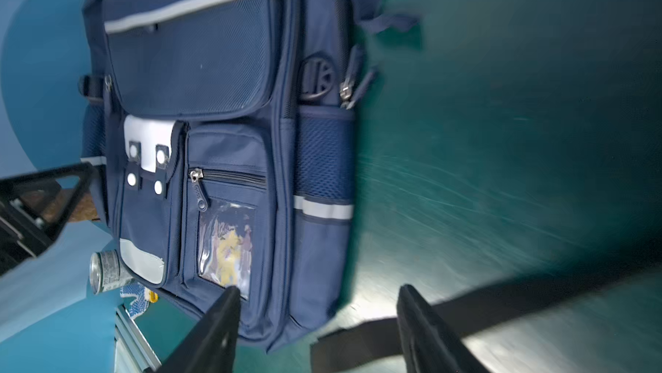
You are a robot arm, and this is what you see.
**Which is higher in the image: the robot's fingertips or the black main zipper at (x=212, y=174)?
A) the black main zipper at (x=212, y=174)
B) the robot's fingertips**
A)

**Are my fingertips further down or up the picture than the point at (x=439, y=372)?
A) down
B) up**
B)

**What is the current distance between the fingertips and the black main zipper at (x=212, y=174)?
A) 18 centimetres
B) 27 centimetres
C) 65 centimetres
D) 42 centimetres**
A)

